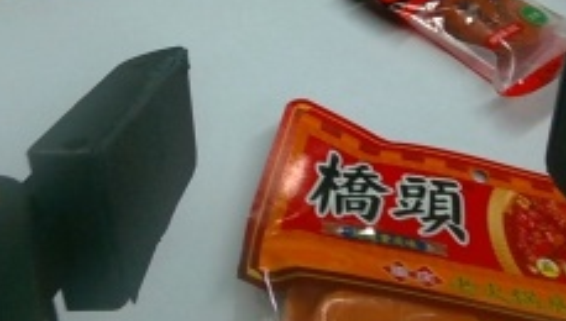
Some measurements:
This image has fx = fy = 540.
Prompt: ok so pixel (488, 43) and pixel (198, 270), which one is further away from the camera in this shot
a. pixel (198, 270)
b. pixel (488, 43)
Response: b.

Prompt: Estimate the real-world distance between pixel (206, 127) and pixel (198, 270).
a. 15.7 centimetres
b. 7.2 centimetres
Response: b.

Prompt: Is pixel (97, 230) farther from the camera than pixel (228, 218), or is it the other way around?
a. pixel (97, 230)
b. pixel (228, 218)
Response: b.

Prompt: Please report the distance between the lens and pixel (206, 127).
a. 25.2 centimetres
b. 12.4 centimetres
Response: a.

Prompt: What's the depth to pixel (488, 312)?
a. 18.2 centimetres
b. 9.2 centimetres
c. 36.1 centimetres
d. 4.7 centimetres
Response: a.

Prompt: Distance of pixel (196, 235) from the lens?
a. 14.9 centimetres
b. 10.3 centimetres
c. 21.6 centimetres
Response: c.

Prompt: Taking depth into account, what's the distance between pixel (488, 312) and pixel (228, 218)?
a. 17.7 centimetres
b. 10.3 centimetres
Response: b.

